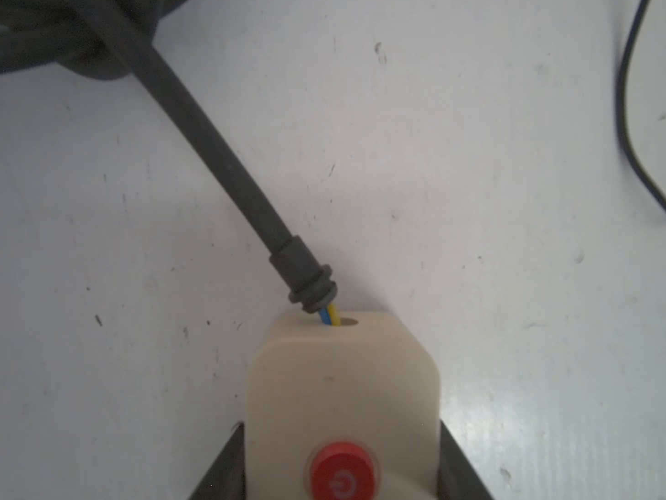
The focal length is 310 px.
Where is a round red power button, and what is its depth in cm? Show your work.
Position in the image: (341, 469)
Endpoints: (310, 478), (376, 478)
Apparent size = 376 − 310 = 66 px
True size ≈ 1.4 cm
Distance = focal length × true size ÷ apparent size = 310 × 1.4 ÷ 66 = 6.6 cm
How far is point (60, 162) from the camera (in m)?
0.093
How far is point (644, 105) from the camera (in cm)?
10.9
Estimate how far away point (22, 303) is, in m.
0.094
